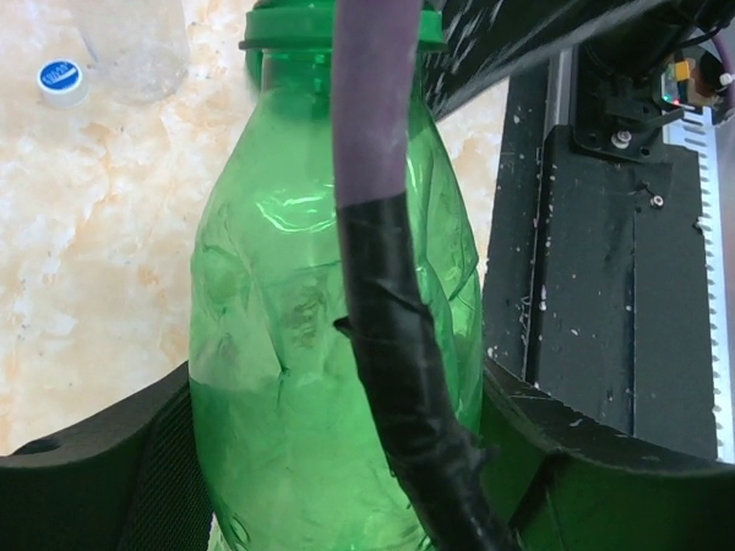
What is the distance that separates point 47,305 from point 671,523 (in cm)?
33.1

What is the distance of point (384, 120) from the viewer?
0.202 ft

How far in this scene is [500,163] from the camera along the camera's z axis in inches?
15.69

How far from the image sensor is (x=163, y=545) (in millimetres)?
84

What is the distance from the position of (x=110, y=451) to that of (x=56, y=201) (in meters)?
0.313

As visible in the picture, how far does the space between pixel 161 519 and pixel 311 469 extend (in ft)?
0.083

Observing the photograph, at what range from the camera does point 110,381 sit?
292 mm

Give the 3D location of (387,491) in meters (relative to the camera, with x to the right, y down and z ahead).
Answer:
(0.003, 0.038, 0.093)

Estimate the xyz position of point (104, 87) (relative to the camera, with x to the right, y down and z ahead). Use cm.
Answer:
(-18.4, -13.2, 36.0)

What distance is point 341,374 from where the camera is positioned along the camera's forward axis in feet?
0.284

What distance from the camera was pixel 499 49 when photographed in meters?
0.133

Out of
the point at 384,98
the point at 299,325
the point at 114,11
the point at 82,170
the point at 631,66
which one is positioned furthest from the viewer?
the point at 631,66

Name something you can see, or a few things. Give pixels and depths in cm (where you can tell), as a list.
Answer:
- purple cable [377,169]
- green bottle [289,354]: 8.7 cm

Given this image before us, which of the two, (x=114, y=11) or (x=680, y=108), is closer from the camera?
(x=114, y=11)

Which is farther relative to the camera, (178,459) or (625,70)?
(625,70)

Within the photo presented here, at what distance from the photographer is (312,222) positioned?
0.277ft

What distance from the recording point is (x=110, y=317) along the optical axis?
1.000 ft

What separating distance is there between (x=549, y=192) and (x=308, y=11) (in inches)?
13.33
